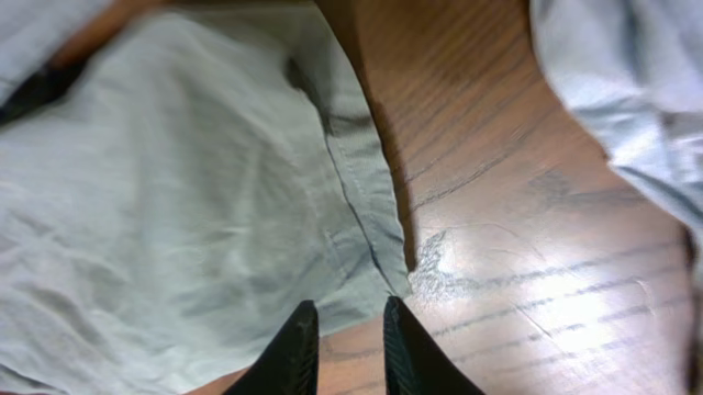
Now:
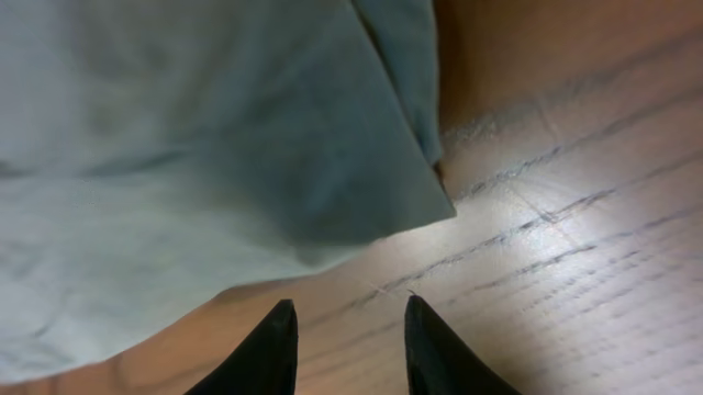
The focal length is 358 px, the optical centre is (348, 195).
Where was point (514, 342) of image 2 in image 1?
out of view
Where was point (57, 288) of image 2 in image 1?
[202, 338]
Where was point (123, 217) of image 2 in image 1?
[269, 300]
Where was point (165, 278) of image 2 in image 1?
hidden
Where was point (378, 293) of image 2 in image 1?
hidden
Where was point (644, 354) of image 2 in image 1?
out of view
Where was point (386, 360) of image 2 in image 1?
out of view
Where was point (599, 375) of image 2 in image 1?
out of view
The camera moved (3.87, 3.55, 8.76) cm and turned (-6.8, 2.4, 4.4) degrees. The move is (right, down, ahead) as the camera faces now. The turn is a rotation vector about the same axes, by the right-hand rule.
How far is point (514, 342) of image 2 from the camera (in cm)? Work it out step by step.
In image 1: out of view, so can't triangulate
Depth ≈ 13.4 cm
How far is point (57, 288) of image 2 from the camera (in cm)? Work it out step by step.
In image 1: (202, 338)
Lens distortion: small
Without the rotation = (202, 338) rotated by (6.8, -2.4, -4.4) degrees = (200, 304)
Parallax in x = 200 - 57 = 143 px
Pixels from centre = 200 - 348 = -148 px
Depth = (focal length * move right - pixels from centre * move ahead) / parallax = (358 * 3.87 - (-148) * 8.76) / 143 = (1385.46 - (-1296.48)) / 143 = 2681.94 / 143 = 18.8 cm
